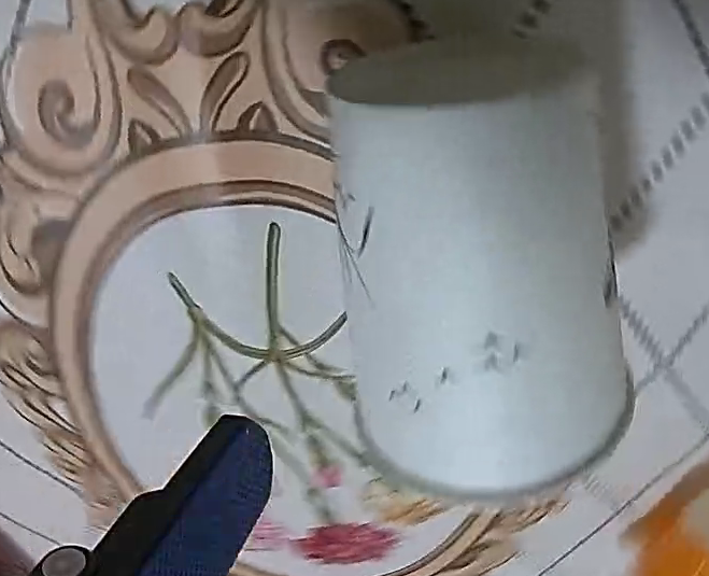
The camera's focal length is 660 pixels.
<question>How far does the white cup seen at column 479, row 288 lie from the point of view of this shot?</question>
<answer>approx. 11.6 cm</answer>
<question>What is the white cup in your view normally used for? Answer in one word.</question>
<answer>Drinking</answer>
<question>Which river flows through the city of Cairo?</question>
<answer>The Nile flows through Cairo.</answer>
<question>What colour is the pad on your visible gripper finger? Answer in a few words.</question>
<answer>Dark blue</answer>
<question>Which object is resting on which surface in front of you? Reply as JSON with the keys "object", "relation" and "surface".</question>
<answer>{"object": "white cup", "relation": "on", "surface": "patterned cloth or covering"}</answer>
